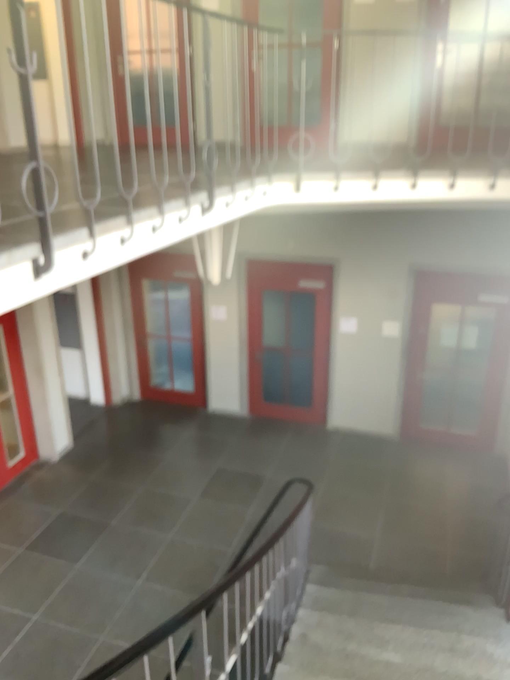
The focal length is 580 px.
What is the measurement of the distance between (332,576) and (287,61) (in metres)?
4.07

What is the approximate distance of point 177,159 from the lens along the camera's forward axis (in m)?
3.04

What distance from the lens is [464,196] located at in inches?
172

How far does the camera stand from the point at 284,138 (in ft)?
13.1

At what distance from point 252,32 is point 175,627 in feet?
10.5

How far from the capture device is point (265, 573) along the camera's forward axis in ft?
9.86

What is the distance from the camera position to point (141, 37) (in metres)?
2.46

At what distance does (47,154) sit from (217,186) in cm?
174

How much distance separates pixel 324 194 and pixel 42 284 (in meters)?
2.59

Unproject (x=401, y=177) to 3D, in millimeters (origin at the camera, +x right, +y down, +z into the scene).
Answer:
(1077, -1188, 4289)

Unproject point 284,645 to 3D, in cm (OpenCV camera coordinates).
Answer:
(18, 191, 360)

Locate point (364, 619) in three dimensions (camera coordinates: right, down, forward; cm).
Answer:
(77, 202, 415)

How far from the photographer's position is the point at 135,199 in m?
2.90

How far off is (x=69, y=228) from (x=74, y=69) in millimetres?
600

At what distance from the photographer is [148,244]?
2.85 m

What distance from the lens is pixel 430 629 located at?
407 cm

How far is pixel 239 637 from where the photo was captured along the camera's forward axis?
245 centimetres
